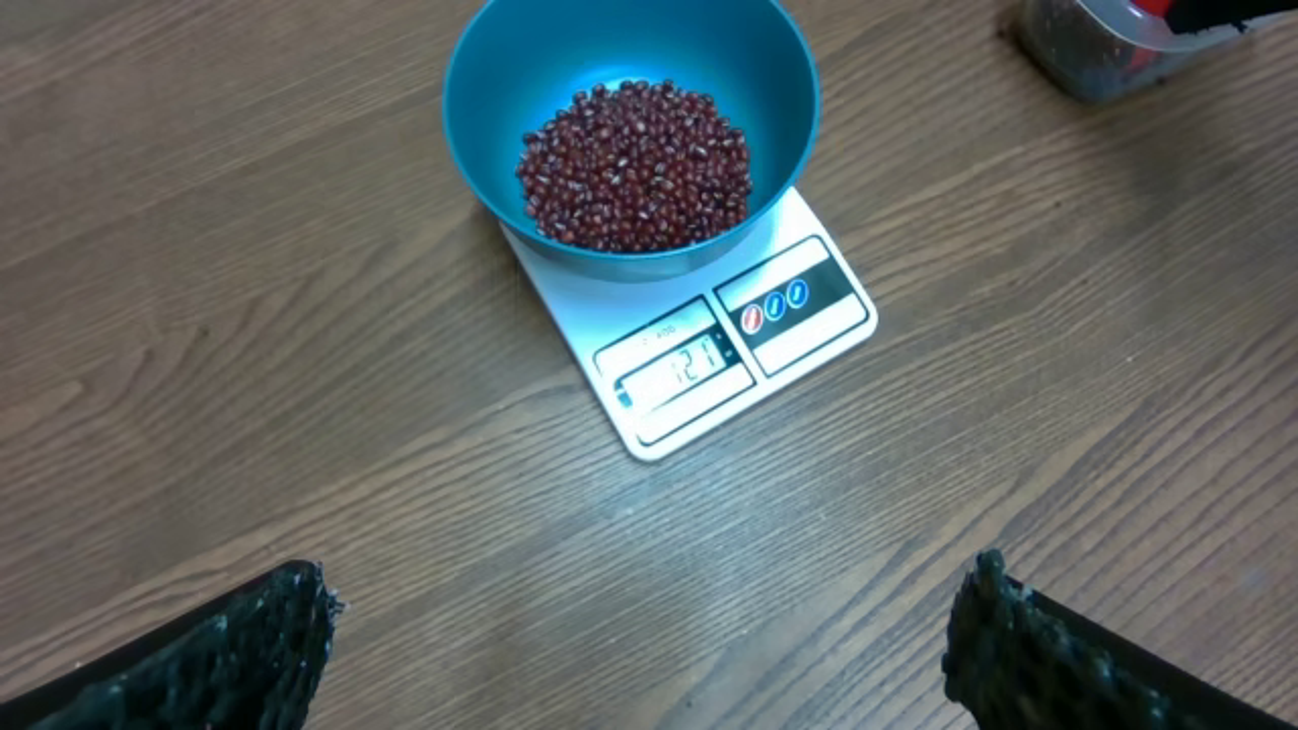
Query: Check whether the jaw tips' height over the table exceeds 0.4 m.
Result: nope
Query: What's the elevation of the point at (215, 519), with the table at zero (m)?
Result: ~0.000 m
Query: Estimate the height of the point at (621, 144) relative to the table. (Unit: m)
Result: ~0.054 m
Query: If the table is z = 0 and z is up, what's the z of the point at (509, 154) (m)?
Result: ~0.050 m
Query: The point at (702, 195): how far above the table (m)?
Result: ~0.054 m
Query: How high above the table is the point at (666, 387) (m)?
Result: ~0.017 m
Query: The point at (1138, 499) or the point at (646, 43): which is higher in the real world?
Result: the point at (646, 43)
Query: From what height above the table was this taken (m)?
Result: ~0.345 m
